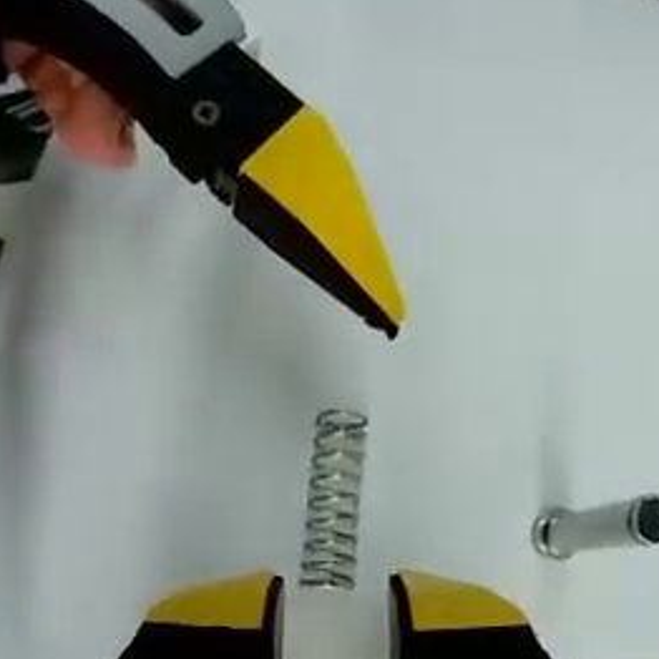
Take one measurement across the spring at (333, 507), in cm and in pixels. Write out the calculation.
Physical size: about 5.3 cm
Edge pixels: (327, 587), (341, 411)
Apparent size = sqrt((341 - 327)^2 + (587 - 411)^2) = 177 px
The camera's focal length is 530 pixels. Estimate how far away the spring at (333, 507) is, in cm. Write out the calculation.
Depth = focal length * physical size / apparent size = 530 * 5.3 / 177 = 15.9 cm
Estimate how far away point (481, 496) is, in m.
0.152
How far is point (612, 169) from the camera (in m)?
0.203
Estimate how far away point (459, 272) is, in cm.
18.2
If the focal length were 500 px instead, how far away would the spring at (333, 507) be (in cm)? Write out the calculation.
Depth = focal length * physical size / apparent size = 500 * 5.3 / 177 = 15.0 cm
